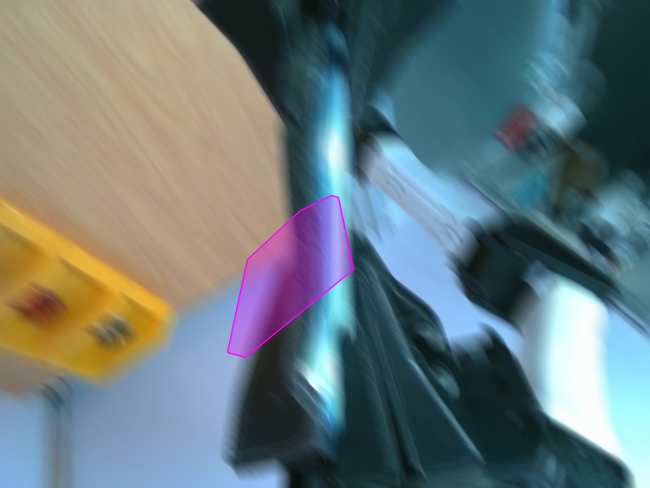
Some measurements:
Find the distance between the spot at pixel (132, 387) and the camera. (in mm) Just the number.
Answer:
823
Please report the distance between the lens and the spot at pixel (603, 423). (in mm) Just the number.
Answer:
262
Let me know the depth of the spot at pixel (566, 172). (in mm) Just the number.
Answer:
2197
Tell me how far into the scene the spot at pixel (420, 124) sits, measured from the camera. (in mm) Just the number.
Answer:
756
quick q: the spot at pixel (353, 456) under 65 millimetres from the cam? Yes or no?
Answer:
No
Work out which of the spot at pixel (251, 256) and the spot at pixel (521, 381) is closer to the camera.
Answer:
spot at pixel (521, 381)
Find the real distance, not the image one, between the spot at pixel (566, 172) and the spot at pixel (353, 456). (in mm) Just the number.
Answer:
2497
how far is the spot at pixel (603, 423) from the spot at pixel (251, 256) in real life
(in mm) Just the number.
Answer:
637
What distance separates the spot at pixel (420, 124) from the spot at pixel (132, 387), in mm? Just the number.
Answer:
786
